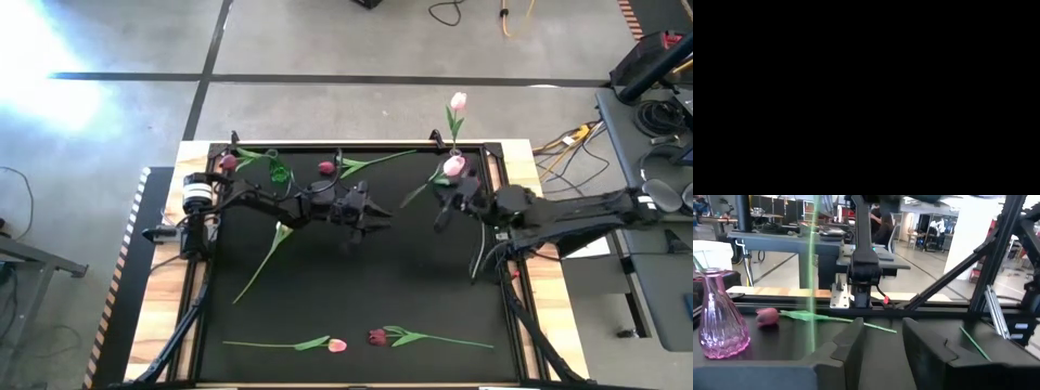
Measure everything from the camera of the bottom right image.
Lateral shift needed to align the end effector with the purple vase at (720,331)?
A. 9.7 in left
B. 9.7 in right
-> A
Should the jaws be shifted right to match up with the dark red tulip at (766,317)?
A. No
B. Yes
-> A
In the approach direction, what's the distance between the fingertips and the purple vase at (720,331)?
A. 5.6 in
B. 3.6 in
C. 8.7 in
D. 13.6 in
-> A
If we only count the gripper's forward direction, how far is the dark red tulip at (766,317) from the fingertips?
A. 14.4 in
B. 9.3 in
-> B
